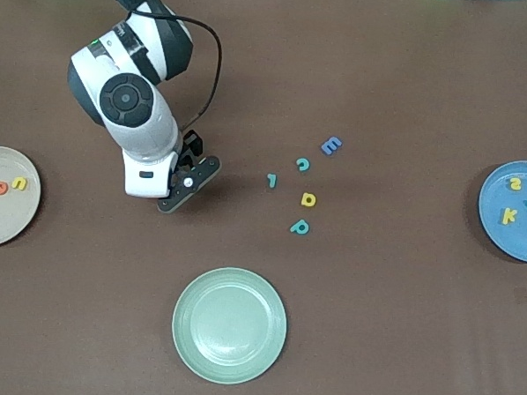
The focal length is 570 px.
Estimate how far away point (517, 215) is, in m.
1.09
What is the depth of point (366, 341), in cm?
102.4
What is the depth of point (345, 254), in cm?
107.3
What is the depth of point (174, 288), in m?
1.05
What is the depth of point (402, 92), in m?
1.19
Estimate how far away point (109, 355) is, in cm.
101.3
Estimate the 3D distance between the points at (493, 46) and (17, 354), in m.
1.12
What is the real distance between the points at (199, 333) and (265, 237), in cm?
21.4
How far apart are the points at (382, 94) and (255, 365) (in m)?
0.60
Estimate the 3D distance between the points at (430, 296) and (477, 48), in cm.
54.0
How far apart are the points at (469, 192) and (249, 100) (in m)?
0.47
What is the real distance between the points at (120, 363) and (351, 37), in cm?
80.0
